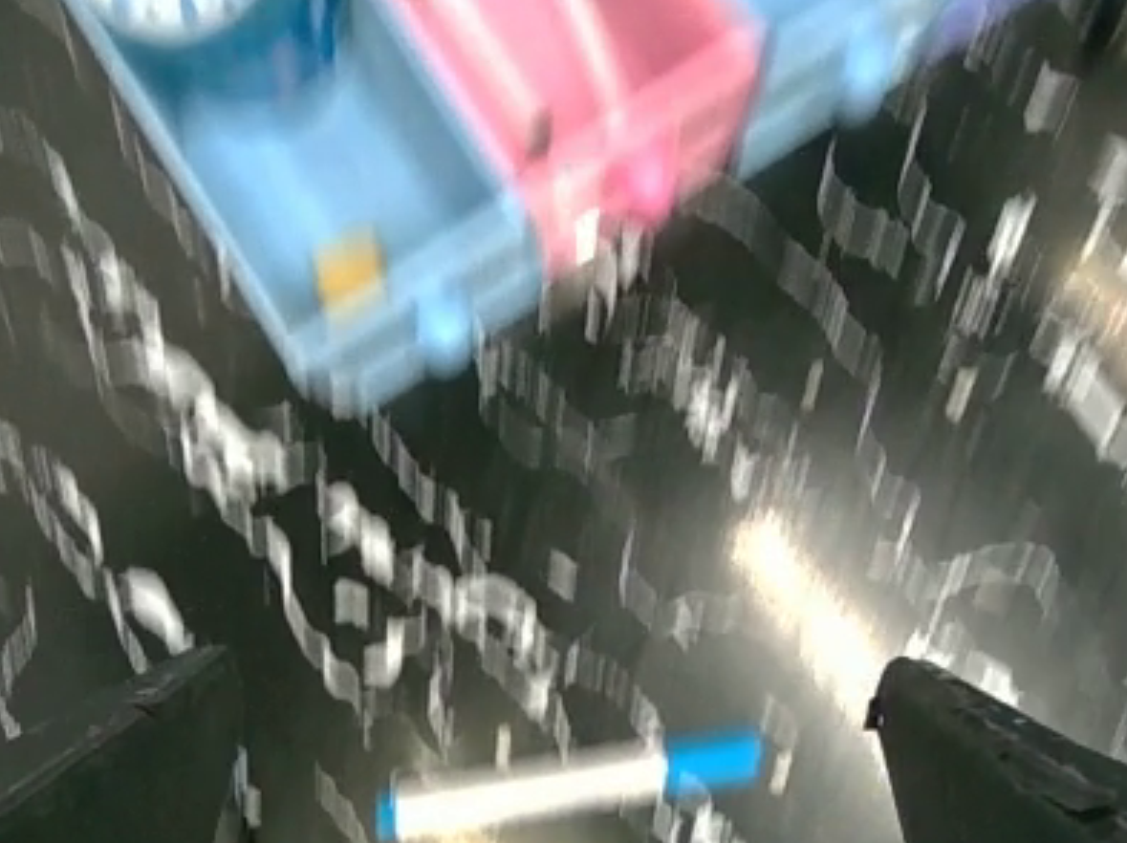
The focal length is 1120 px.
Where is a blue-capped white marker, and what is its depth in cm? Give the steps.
Location: (617, 775)
Opposite edges: (377, 815), (761, 751)
Span in the image = sqrt((761 - 377)**2 + (815 - 751)**2) = 389 px
Physical span ~ 12.6 cm
Distance from the camera = focal length * physical span / span in the image = 1120 * 12.6 / 389 = 36.3 cm
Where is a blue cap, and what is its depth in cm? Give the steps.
Location: (721, 761)
Opposite edges: (667, 766), (761, 755)
Span in the image = sqrt((761 - 667)**2 + (766 - 755)**2) = 95 px
Physical span ~ 3.1 cm
Distance from the camera = focal length * physical span / span in the image = 1120 * 3.1 / 95 = 36.5 cm
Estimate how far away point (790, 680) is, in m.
0.36
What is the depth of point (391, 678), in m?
0.36
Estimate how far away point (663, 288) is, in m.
0.37
